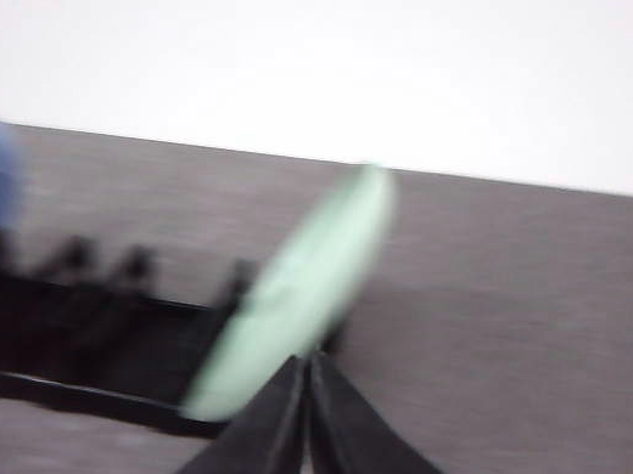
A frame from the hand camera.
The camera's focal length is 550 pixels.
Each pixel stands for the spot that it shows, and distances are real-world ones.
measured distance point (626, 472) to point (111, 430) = 342 mm
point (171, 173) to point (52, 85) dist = 281 mm
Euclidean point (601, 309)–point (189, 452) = 372 mm
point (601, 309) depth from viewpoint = 497 mm
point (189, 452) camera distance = 364 mm
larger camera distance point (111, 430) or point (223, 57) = point (223, 57)
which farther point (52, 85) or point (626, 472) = point (52, 85)
